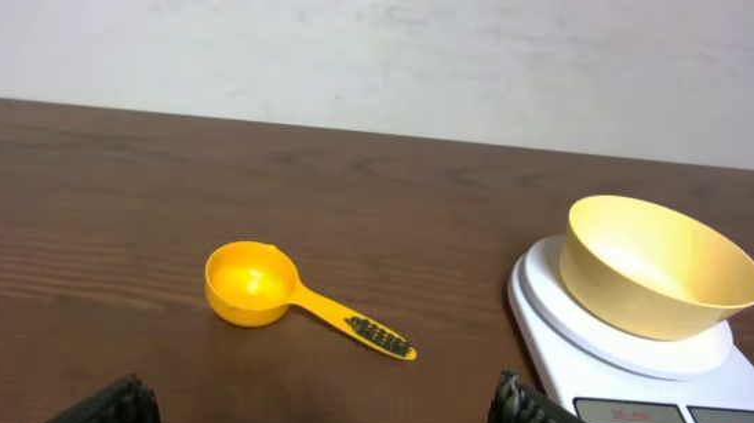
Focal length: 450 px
Suppose the picture is rotated 270 degrees counterclockwise. Is the pale yellow bowl at column 656, row 273 then in the top or bottom half?
[A] bottom [B] top
Answer: A
If you pull the pale yellow bowl at column 656, row 273 toward the centre of the photo, on which side of it are you, right or left?
[A] right [B] left
Answer: B
